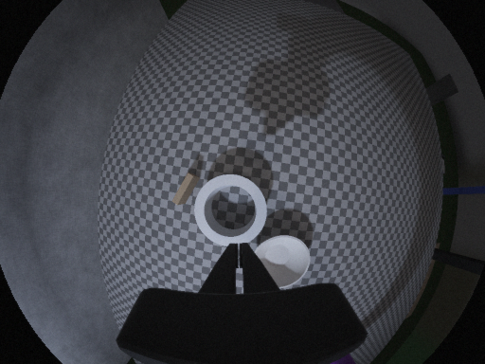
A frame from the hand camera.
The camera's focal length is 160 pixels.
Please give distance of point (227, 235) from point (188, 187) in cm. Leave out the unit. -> 9.8
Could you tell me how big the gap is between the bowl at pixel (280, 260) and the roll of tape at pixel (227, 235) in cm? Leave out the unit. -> 1.6
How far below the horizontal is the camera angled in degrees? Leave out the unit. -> 86
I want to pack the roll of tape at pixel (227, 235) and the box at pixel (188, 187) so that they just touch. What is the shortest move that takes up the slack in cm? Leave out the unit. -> 2.4
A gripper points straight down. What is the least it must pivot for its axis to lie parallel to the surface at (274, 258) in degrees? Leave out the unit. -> 90
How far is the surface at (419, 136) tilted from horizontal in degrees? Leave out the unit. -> 0
